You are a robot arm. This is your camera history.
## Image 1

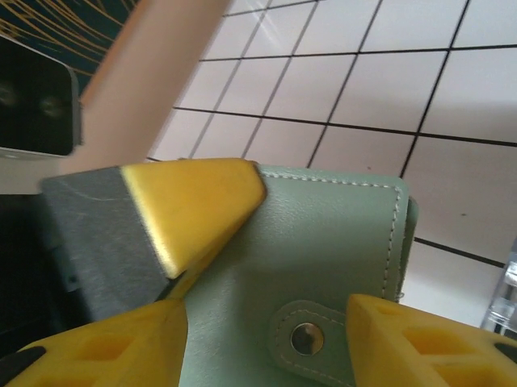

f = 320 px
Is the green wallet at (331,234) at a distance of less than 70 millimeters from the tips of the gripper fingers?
yes
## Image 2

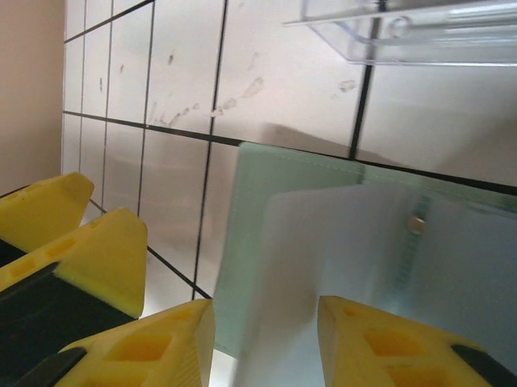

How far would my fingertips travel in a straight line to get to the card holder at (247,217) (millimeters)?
82 millimeters
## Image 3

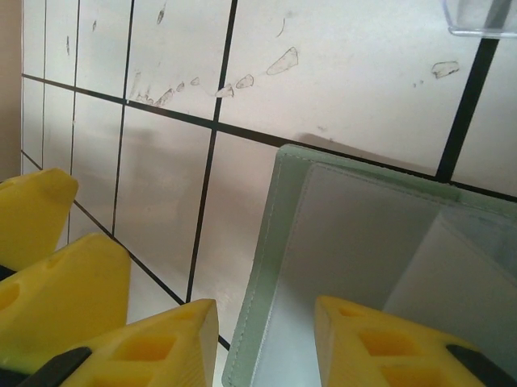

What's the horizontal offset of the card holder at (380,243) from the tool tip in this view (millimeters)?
right by 34 millimeters
